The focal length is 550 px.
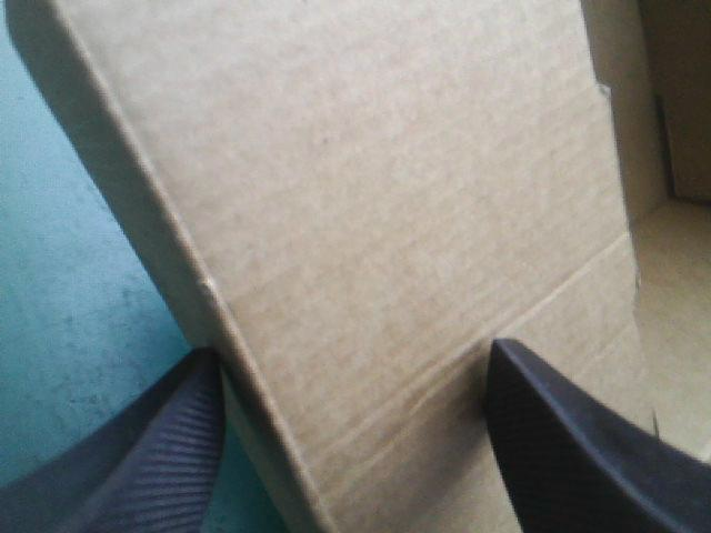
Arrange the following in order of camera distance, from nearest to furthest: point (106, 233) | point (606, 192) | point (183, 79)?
1. point (183, 79)
2. point (606, 192)
3. point (106, 233)

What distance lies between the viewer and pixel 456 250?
120 millimetres

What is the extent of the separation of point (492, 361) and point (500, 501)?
0.045m

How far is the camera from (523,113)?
0.418 ft

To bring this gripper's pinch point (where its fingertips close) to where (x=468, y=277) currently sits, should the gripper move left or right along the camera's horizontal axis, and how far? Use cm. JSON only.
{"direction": "right", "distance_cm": 2.4}

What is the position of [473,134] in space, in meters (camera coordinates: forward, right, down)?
(0.120, 0.027, -0.023)

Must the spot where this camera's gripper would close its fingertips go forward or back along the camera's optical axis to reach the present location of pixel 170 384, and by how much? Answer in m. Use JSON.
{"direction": "back", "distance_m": 0.023}

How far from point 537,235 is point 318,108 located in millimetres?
65

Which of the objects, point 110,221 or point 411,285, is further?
point 110,221

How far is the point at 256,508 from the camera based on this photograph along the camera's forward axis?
31.5 centimetres

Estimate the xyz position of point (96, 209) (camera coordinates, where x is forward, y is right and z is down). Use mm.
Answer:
(343, -158, -19)

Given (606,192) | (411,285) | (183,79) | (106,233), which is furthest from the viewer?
(106,233)

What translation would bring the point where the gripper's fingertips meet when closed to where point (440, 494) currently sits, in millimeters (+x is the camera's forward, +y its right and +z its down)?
(4, 18, 26)

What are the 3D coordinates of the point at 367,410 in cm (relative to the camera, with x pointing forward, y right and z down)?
(11.0, 0.3, 3.4)

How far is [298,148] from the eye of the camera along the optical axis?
0.098 m

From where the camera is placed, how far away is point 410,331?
0.114 metres

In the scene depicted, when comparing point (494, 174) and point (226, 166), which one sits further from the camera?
point (494, 174)

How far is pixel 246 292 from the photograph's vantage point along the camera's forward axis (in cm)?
9.5

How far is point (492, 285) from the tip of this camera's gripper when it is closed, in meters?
0.038

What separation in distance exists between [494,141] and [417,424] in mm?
64

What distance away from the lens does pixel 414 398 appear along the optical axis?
11.7 cm

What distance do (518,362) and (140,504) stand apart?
66 mm

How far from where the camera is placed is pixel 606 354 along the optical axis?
154 mm

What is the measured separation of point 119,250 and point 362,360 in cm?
27.3

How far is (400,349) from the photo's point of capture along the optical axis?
4.47 inches

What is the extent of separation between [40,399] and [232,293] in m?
0.265
